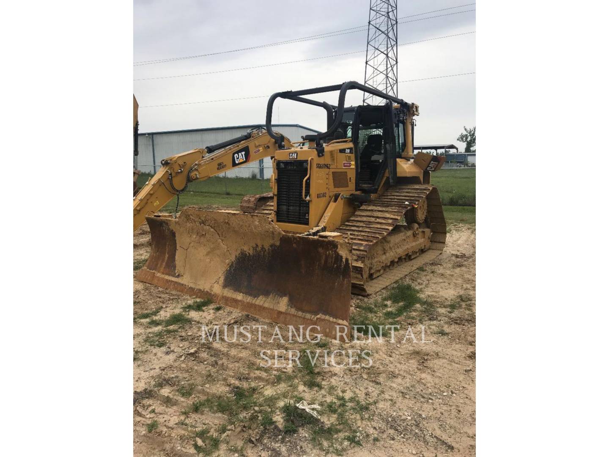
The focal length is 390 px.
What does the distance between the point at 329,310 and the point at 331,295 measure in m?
0.15

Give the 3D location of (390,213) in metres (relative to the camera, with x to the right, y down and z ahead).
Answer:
(1.27, -0.22, 5.70)

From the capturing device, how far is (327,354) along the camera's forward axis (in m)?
3.58

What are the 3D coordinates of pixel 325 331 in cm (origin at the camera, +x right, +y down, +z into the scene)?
(21, 105, 394)

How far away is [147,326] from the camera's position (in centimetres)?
422

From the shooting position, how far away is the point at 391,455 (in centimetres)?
237

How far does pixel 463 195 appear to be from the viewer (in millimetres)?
15117

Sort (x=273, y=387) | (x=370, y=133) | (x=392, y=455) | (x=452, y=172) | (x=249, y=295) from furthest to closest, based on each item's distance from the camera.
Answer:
(x=452, y=172) > (x=370, y=133) > (x=249, y=295) > (x=273, y=387) > (x=392, y=455)

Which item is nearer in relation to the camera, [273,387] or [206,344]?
[273,387]

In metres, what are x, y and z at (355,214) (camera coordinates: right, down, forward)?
(0.79, -0.22, 5.94)

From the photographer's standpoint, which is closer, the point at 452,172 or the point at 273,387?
the point at 273,387

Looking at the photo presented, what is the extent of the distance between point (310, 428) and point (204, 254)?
10.1 ft

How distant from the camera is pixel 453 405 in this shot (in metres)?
2.86

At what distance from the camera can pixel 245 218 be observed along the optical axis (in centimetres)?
473

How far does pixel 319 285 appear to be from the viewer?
4.16 m

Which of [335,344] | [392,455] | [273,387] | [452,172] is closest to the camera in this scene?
[392,455]

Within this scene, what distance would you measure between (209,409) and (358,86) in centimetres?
418

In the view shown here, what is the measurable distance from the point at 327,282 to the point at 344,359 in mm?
879

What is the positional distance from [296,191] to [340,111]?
1.38 m

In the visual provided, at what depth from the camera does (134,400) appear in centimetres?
296

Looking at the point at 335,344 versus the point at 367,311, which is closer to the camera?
the point at 335,344

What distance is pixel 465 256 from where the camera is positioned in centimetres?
740

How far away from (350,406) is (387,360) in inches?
31.3
